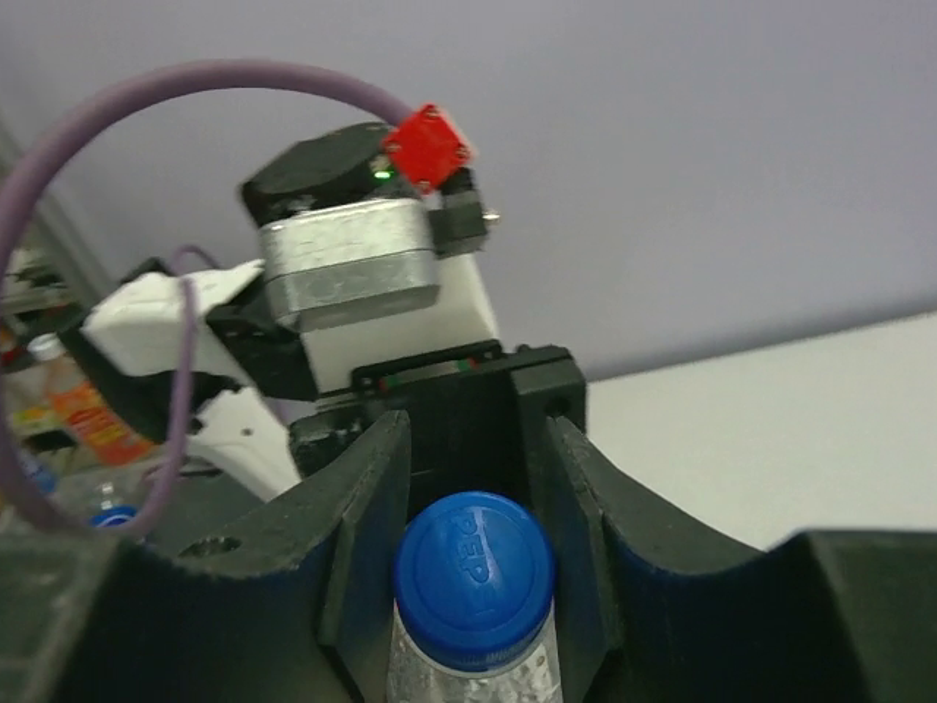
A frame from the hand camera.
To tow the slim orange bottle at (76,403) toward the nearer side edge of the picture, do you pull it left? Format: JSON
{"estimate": "yes"}
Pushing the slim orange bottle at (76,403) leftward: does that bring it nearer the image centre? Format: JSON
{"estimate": "no"}
